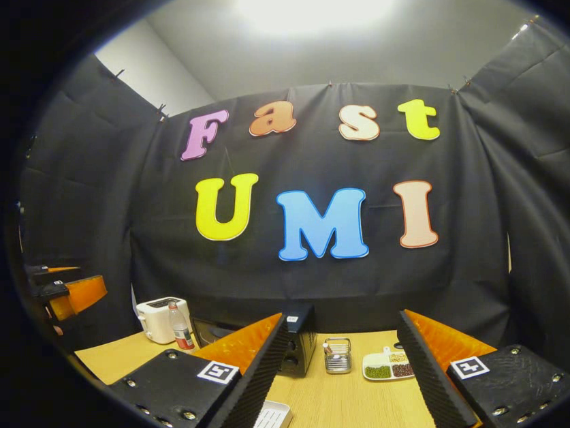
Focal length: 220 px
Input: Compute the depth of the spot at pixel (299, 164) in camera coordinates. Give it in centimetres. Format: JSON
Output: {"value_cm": 93.0}
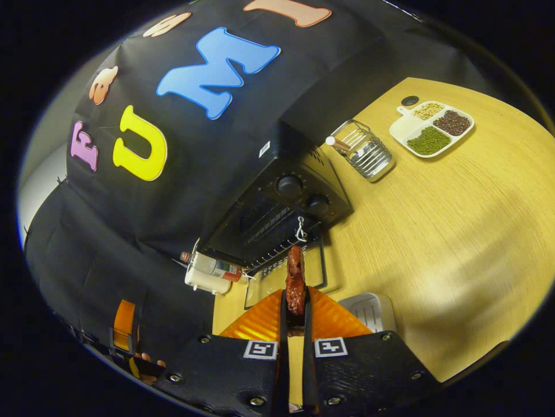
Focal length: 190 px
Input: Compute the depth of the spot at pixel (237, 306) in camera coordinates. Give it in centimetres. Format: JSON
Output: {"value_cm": 51.6}
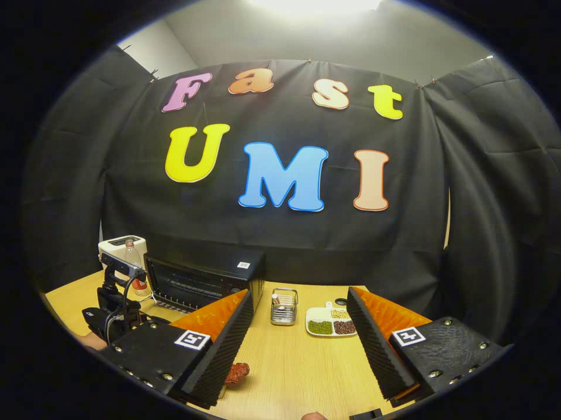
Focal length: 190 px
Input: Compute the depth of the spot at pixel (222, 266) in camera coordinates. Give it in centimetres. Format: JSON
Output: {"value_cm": 45.5}
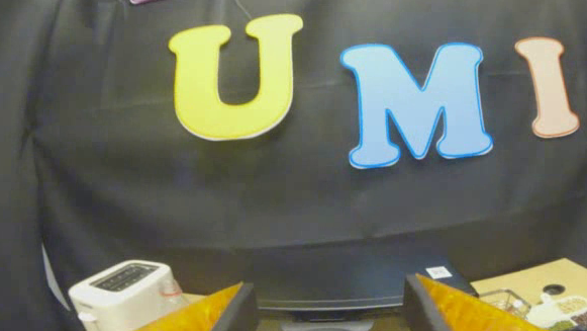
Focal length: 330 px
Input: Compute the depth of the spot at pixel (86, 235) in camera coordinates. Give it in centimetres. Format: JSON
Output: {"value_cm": 79.7}
